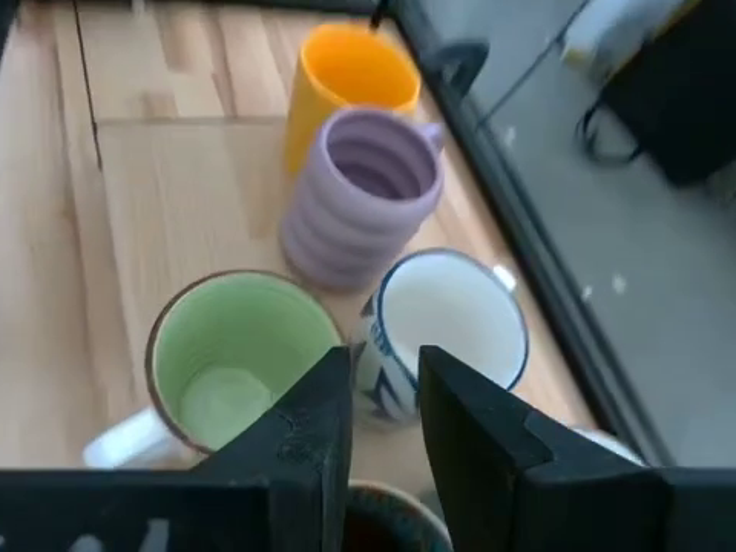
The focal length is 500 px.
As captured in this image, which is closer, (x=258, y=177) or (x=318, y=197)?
(x=318, y=197)

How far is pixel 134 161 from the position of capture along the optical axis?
35.8 centimetres

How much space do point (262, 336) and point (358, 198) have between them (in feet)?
0.300

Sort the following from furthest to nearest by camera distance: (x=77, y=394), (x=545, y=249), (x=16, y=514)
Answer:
1. (x=545, y=249)
2. (x=77, y=394)
3. (x=16, y=514)

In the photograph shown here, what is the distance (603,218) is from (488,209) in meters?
1.676

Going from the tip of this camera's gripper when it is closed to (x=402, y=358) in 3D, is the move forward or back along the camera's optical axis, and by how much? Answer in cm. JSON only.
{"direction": "forward", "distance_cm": 13.9}

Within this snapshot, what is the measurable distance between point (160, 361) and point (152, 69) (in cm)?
37.0

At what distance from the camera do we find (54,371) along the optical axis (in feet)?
1.033

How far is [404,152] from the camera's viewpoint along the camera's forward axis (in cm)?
32.0

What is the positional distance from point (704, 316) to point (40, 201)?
7.172ft

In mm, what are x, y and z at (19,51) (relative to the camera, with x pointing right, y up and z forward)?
(-310, 200, 423)

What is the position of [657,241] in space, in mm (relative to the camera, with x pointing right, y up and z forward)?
(1158, 138, 2047)

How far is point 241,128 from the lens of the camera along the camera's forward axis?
1.340ft

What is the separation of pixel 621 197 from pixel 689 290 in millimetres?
450

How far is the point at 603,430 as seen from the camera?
1.497ft

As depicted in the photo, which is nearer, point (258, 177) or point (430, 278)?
point (430, 278)

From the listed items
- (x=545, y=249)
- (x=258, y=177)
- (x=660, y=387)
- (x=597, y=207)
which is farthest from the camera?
(x=597, y=207)

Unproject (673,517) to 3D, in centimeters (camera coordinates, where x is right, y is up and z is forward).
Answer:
(2.3, -1.8, 3.8)

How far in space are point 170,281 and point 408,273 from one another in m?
0.167

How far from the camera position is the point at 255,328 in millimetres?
255

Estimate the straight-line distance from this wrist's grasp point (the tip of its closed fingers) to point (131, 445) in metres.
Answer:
0.160

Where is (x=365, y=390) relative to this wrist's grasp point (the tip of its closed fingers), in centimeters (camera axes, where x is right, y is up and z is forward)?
(-0.6, -4.3, 16.4)

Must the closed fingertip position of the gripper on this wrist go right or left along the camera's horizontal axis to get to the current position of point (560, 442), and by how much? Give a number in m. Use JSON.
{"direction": "right", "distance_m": 0.020}

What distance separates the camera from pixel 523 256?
1.666 ft

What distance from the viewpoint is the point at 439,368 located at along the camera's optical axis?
0.094m

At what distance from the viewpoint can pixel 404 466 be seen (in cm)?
34.9

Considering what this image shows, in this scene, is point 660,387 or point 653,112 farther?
point 653,112
